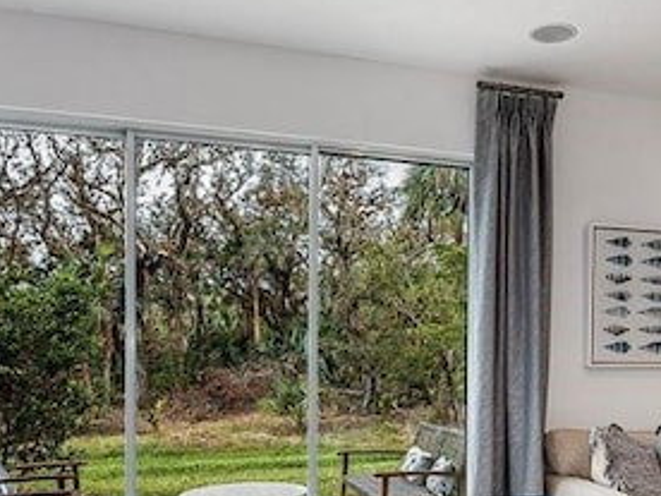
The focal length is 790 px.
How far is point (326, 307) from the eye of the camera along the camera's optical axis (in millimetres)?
4117

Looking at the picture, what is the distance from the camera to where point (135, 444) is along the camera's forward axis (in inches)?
154

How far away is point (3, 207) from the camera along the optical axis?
12.9 ft

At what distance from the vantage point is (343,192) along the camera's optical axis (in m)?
4.22

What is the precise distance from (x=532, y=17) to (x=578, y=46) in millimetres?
420

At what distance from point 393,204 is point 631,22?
1.53 meters

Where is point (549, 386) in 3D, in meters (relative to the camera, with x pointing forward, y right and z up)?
(4.12, 1.19, -0.76)

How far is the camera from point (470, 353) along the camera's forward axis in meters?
4.07

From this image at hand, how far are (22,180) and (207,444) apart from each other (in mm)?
1498

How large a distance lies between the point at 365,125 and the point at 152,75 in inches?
39.8

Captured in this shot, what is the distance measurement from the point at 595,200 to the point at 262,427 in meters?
2.19

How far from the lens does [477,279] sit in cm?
402

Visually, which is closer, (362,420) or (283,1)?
(283,1)

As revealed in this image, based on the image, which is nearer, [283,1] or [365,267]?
[283,1]

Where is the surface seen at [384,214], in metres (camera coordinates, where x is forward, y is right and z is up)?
(4.28, 0.30, 0.18)

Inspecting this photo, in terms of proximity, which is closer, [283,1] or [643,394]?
[283,1]

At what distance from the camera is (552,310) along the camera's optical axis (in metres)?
4.15

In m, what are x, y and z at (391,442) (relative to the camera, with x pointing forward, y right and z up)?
(4.17, 0.33, -1.04)

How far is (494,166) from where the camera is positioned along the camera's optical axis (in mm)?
4049

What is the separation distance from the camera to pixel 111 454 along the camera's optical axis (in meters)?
3.91

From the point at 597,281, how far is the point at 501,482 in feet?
4.07
